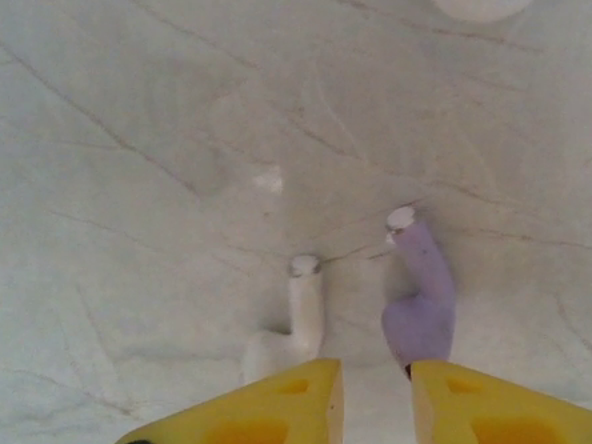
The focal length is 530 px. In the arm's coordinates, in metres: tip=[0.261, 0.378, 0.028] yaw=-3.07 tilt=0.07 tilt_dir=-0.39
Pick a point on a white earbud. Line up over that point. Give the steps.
White earbud: pixel (306, 314)
Spot straight below the gripper: (381, 334)
Error right in the picture ≈ -0.015 m
Error up in the picture ≈ 0.006 m
Picture right, in the arm's axes = (cos(yaw), sin(yaw)) = (cos(-3.07), sin(-3.07)) = (-0.997, -0.072)
Picture up, in the arm's axes = (-sin(yaw), cos(yaw)) = (0.072, -0.997)
Move = error right * picture right + error up * picture up = -0.015 * (-0.997, -0.072) + 0.006 * (0.072, -0.997) = (0.015, -0.005) m
New position = tip + move = (0.261, 0.378) + (0.015, -0.005) = (0.276, 0.373) m
Length of the move = sqrt(0.015^2 + (-0.005)^2) = 0.016 m
Lined up before moving (within 0.02 m)? 0.016 < 0.02, so yes
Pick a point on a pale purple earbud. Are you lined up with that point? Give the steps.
Pale purple earbud: pixel (422, 294)
Spot straight below the gripper: (381, 334)
Error right in the picture ≈ 0.008 m
Error up in the picture ≈ 0.009 m
Picture right, in the arm's axes = (cos(yaw), sin(yaw)) = (cos(-3.07), sin(-3.07)) = (-0.997, -0.072)
Picture up, in the arm's axes = (-sin(yaw), cos(yaw)) = (0.072, -0.997)
Move = error right * picture right + error up * picture up = 0.008 * (-0.997, -0.072) + 0.009 * (0.072, -0.997) = (-0.007, -0.010) m
New position = tip + move = (0.261, 0.378) + (-0.007, -0.010) = (0.254, 0.368) m
Length of the move = sqrt((-0.007)^2 + (-0.010)^2) = 0.012 m
Lined up (within 0.02 m)? 0.012 < 0.02, so yes
